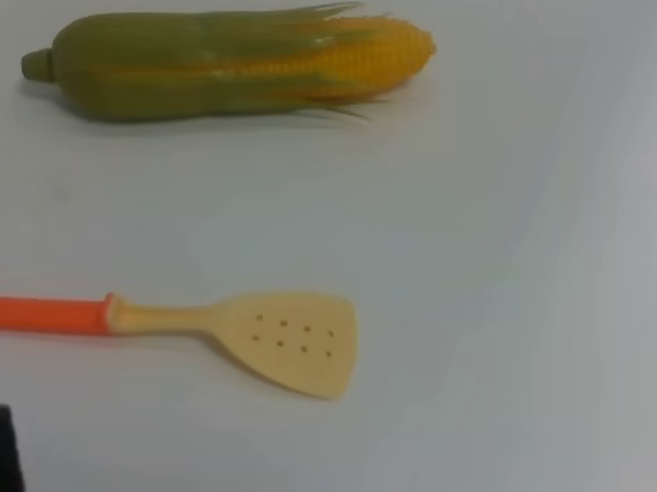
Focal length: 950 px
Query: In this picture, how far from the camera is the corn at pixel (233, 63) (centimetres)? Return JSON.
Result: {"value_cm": 47}
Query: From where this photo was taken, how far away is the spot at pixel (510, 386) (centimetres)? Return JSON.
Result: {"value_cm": 41}
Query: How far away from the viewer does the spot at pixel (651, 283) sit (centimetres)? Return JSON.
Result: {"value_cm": 44}
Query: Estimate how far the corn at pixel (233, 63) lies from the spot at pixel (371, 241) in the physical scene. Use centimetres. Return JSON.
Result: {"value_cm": 11}
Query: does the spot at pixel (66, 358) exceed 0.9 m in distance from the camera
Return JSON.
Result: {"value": false}
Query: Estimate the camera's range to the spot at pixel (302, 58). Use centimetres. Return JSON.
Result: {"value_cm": 47}
